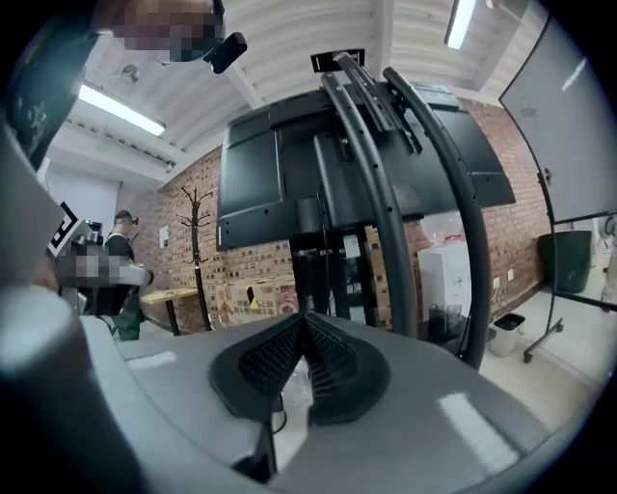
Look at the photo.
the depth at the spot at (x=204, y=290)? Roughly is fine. 134cm
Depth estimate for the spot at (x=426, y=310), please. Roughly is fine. 71cm
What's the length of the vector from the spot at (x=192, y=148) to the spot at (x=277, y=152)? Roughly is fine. 236cm
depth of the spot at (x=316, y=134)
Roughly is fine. 39cm
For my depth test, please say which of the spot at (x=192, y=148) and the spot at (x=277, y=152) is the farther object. The spot at (x=192, y=148)
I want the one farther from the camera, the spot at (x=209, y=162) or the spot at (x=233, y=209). The spot at (x=209, y=162)
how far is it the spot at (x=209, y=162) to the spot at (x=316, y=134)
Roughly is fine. 171cm
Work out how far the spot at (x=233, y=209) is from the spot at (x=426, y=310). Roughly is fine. 114cm
